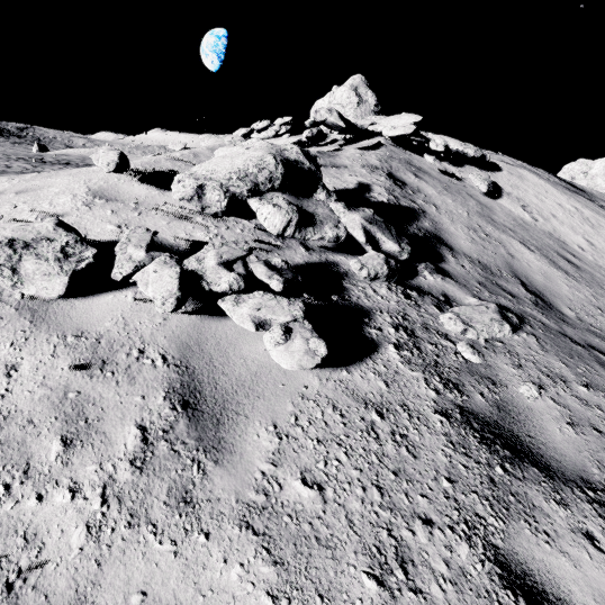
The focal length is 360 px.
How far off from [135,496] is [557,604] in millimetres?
2462

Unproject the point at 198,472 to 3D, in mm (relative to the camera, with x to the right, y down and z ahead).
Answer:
(-626, 1028, 2109)

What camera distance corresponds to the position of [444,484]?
241 centimetres

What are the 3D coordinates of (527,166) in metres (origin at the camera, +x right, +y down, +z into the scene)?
(10.41, -6.21, 16.99)

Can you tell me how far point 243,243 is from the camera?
3636 mm

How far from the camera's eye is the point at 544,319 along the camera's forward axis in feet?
16.9

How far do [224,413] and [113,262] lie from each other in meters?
2.17

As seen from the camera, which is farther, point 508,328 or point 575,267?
point 575,267

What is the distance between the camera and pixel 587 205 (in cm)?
1339

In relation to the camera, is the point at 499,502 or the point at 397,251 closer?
the point at 499,502

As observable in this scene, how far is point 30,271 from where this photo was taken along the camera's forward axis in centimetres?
300

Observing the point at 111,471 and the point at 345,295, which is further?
the point at 345,295

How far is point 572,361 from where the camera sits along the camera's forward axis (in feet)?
13.7

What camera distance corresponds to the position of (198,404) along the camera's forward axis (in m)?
2.49

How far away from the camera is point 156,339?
9.62 ft

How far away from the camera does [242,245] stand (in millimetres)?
3609

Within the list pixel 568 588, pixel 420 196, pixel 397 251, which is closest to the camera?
pixel 568 588

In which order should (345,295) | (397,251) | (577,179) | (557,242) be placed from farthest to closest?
(577,179)
(557,242)
(397,251)
(345,295)

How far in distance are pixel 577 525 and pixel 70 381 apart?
3.65m

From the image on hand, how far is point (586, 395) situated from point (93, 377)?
4.53 m

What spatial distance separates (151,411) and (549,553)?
2.72 metres

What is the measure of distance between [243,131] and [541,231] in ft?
49.7

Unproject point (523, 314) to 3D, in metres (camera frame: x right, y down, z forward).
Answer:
(3.09, 0.17, 5.01)
